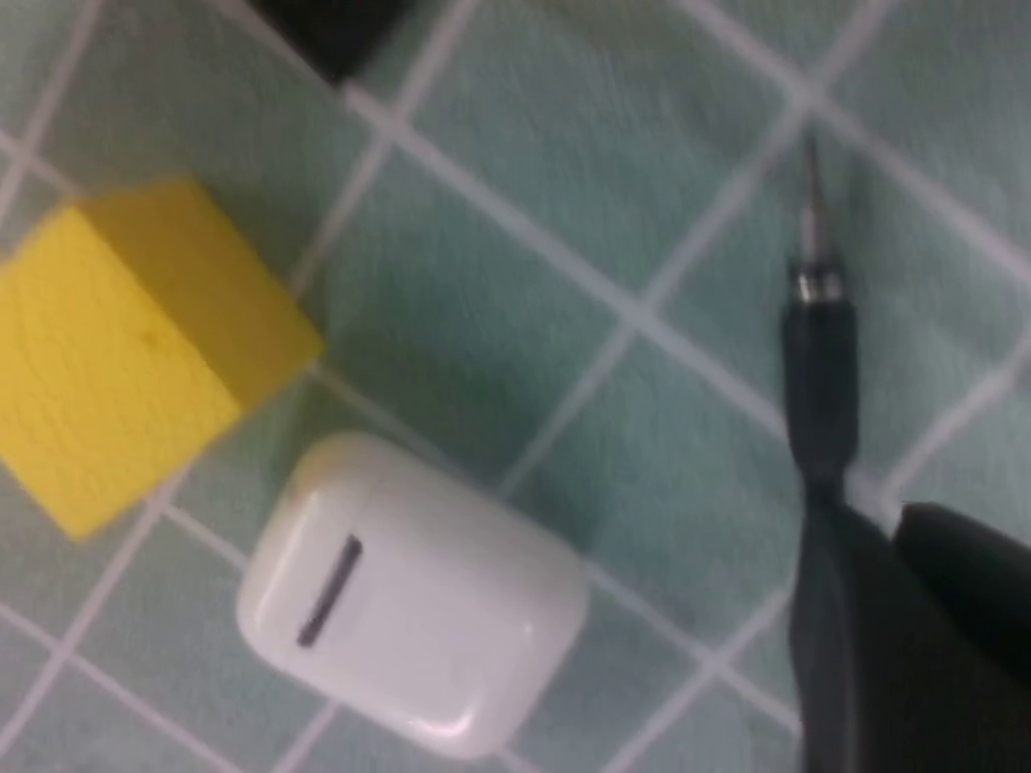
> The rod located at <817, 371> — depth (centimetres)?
The camera is 17.1 cm from the rod located at <817, 371>.
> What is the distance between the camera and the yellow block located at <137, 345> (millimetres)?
Estimated at 155 mm.
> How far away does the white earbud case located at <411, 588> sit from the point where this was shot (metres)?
Approximately 0.171 m.
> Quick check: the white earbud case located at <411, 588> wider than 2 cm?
yes
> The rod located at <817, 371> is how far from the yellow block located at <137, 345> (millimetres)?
Estimated: 114 mm.
